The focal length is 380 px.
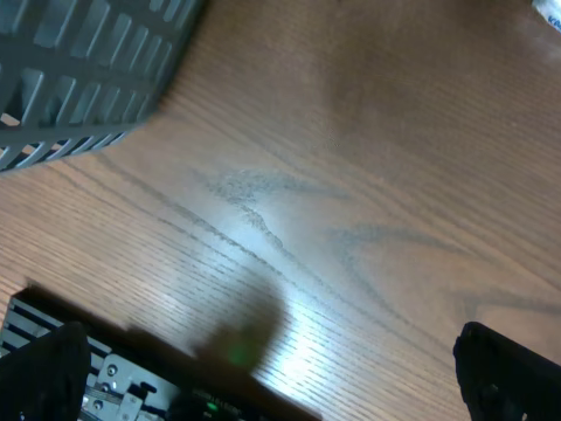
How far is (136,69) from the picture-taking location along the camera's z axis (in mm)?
231

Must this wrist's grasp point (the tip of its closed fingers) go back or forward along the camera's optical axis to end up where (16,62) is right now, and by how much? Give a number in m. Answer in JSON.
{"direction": "forward", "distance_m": 0.043}

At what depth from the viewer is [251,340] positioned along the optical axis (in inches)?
13.14

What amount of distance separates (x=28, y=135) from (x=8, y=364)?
135 mm

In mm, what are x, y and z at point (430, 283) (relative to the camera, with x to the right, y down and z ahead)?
(121, 59, 309)

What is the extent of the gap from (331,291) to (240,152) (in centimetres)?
13.7

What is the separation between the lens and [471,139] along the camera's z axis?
287mm

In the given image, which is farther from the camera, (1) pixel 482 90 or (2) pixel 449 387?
(2) pixel 449 387

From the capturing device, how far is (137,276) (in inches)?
13.13

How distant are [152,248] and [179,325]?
7.4 centimetres

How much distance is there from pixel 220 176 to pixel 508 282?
24.4cm

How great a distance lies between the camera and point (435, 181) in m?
0.295

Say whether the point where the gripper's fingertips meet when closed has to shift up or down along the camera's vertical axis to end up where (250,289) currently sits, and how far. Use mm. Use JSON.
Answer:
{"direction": "down", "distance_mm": 34}

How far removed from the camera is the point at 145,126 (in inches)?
12.17

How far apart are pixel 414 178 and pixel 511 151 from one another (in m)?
0.072

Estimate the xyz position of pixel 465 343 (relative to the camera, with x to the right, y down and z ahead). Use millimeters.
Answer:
(43, 31, 89)

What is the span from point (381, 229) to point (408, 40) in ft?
0.468

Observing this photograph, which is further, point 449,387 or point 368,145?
point 449,387

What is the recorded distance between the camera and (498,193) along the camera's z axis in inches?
11.49

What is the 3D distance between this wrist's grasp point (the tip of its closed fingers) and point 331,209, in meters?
0.218

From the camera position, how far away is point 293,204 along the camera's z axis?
30.8 centimetres

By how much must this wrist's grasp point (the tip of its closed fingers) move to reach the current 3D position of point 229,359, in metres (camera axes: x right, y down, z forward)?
(-0.042, 0.100, 0.244)

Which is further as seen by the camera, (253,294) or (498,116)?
(253,294)

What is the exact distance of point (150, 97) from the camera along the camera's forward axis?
0.924 feet

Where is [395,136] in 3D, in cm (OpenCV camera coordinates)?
(8.7, -5.6, 29.2)
